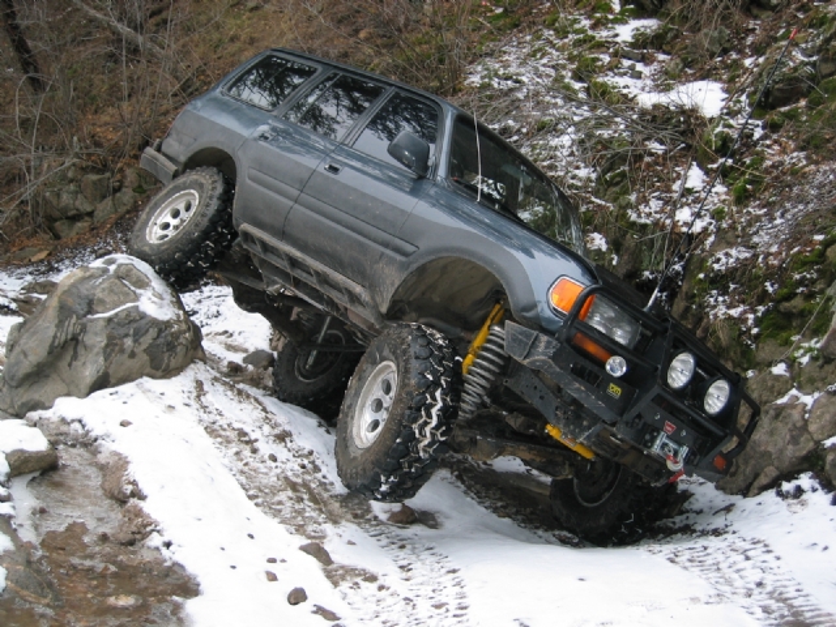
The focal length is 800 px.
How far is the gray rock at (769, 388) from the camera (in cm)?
496.5
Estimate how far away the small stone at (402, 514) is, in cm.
443.0
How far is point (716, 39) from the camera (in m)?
8.031
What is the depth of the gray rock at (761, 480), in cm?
449.6
